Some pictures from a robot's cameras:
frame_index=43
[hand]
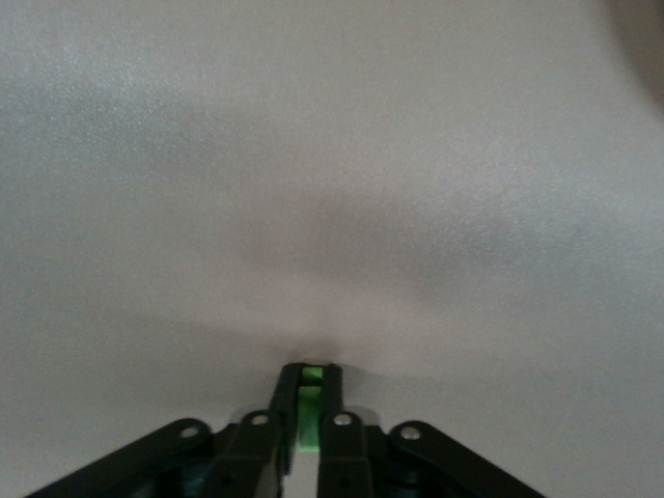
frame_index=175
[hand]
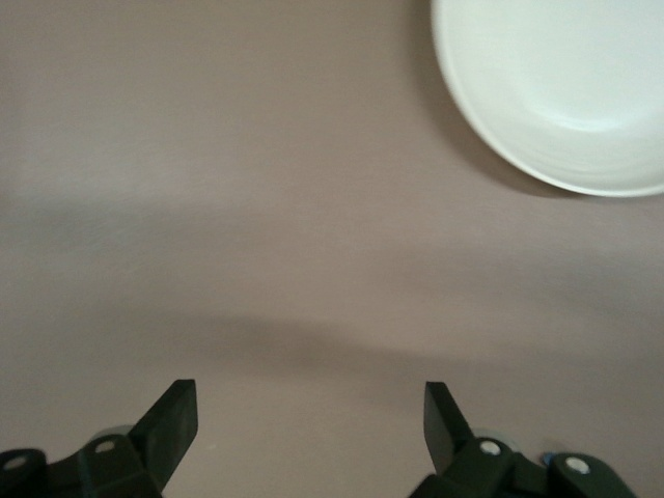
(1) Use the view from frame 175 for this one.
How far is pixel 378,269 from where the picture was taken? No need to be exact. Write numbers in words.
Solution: Two hundred forty-six millimetres
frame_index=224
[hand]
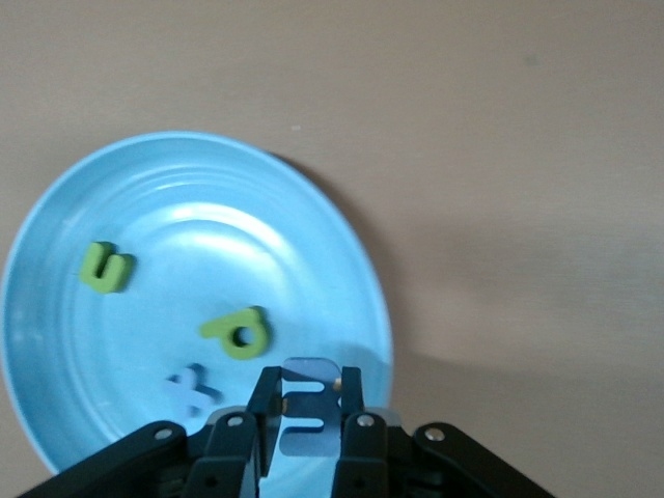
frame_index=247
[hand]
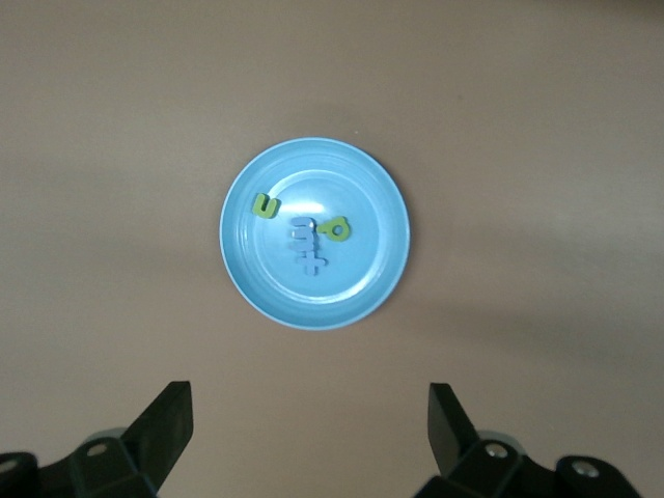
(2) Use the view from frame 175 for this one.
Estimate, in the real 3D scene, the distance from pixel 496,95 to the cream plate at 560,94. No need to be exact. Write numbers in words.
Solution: Forty-one millimetres
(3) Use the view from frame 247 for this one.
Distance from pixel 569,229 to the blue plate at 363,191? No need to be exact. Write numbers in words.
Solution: Two hundred fourteen millimetres
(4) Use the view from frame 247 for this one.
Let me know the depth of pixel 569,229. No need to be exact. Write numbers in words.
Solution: Four hundred ten millimetres
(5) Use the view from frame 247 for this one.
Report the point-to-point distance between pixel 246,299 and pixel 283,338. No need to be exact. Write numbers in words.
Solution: Sixty-eight millimetres
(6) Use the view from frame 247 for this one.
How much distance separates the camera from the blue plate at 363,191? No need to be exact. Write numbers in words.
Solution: Four hundred twenty-two millimetres
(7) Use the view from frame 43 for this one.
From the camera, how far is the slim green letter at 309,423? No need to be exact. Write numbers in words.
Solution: One hundred forty-one millimetres
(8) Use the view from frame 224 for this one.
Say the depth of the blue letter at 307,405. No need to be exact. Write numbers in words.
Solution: One hundred forty-nine millimetres
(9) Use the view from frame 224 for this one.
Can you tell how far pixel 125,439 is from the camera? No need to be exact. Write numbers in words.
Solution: One hundred eight millimetres
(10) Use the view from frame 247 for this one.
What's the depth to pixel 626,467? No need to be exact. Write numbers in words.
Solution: Four hundred thirty-one millimetres
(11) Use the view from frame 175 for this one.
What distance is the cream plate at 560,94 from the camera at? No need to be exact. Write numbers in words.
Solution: Two hundred thirty-one millimetres
